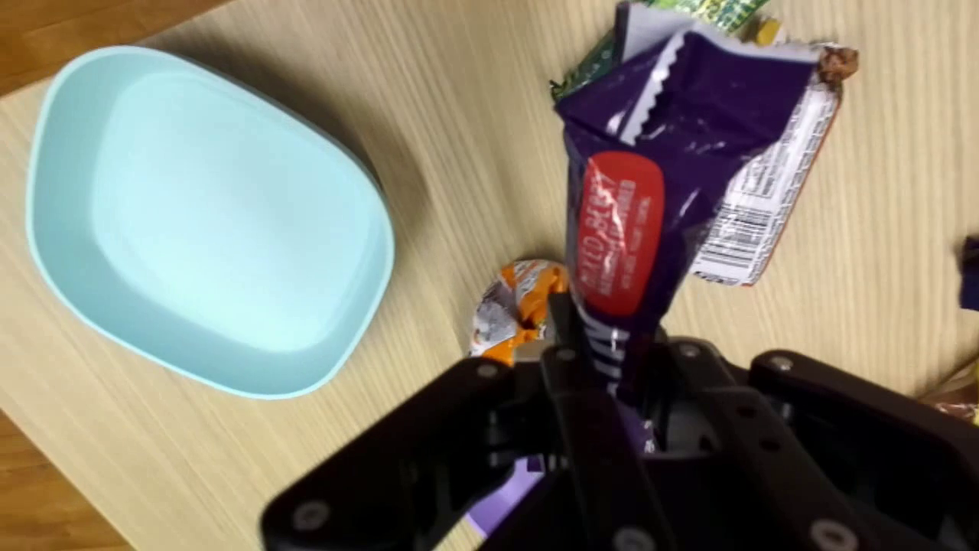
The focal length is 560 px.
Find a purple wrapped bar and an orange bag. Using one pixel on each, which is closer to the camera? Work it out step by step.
Purple wrapped bar: pixel (650, 176), depth ≈ 11.4 cm
Orange bag: pixel (520, 314), depth ≈ 28.7 cm
Compare the depths: 11.4 < 28.7
Closer: purple wrapped bar
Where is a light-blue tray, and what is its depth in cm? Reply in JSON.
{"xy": [215, 223], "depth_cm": 32.6}
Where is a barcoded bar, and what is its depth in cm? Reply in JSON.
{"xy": [753, 207], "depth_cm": 26.4}
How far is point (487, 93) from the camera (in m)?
0.278
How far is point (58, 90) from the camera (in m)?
0.277
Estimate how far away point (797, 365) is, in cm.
11.9
